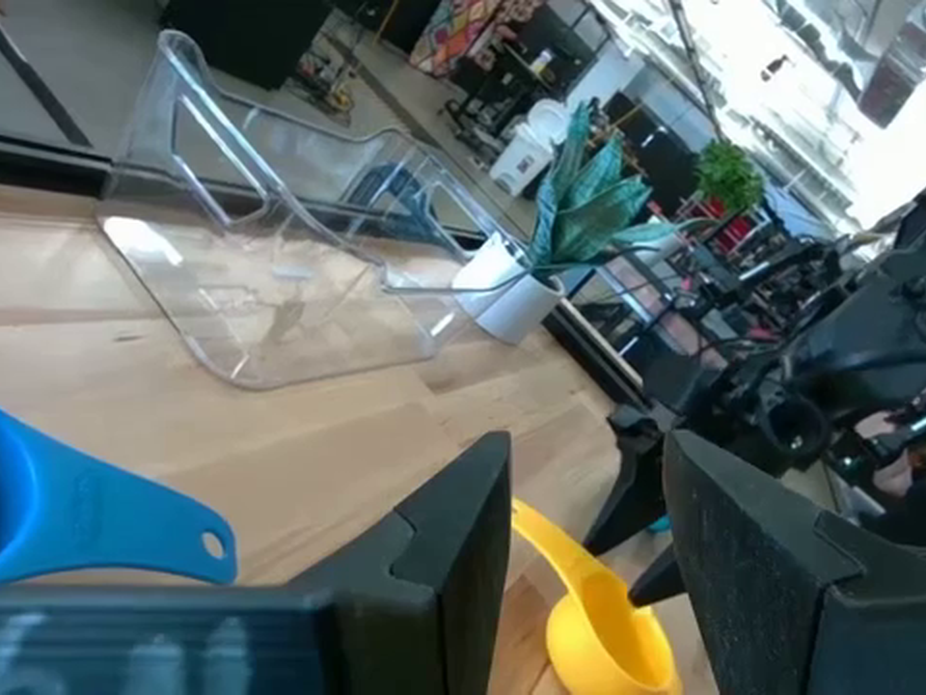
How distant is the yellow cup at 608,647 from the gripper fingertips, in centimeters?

around 26.2 cm

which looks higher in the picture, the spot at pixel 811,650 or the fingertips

the fingertips

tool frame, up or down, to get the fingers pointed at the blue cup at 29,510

down

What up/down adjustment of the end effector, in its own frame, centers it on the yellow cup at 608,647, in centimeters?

down by 20.5 cm

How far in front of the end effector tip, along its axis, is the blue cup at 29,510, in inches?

around 1.8 in

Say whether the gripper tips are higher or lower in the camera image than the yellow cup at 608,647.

higher

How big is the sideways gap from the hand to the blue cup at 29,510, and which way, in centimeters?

left by 14.7 cm

